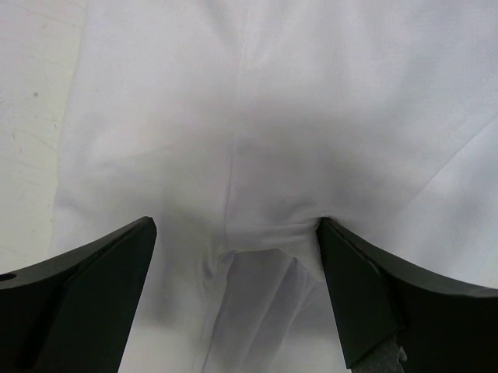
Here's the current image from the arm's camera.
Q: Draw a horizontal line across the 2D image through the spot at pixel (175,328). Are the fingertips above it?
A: yes
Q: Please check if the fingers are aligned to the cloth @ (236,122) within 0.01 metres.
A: no
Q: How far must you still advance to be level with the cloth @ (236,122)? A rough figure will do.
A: approx. 4 centimetres
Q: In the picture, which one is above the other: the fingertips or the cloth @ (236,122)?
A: the cloth @ (236,122)
